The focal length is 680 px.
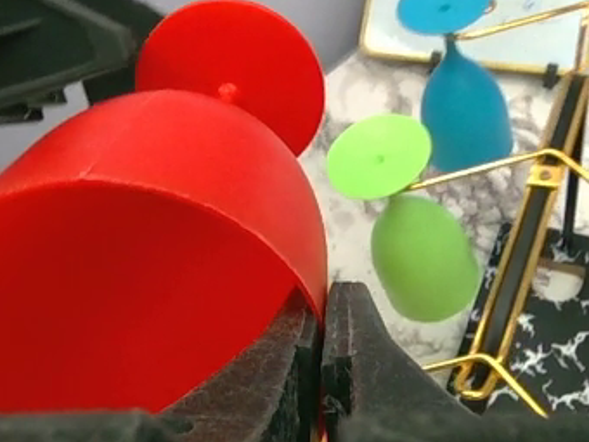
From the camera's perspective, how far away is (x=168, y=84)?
26.5cm

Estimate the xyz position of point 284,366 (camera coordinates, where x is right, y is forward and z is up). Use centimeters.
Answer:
(-0.1, 9.6, -2.0)

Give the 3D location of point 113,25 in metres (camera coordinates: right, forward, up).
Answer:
(-0.065, 0.251, 0.070)

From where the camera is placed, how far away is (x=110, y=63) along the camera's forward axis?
0.249 meters

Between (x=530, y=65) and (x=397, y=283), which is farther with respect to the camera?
(x=530, y=65)

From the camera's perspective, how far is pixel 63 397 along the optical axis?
5.75 inches

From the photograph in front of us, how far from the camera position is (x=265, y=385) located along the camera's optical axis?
89mm

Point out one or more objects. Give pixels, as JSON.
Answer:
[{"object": "red wine glass", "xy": [97, 259]}, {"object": "gold wine glass rack", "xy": [565, 163]}]

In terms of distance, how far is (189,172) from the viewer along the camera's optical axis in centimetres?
12.4

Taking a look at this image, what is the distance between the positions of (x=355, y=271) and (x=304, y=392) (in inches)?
26.06

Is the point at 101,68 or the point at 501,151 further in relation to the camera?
the point at 501,151

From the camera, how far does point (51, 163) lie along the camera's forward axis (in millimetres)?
125

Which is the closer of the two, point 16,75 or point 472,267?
point 16,75

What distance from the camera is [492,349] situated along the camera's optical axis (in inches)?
14.34

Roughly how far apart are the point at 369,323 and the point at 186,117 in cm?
6.2

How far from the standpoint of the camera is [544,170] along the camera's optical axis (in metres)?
0.417

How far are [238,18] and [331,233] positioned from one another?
0.542 meters

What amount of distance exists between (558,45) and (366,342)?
0.798 m
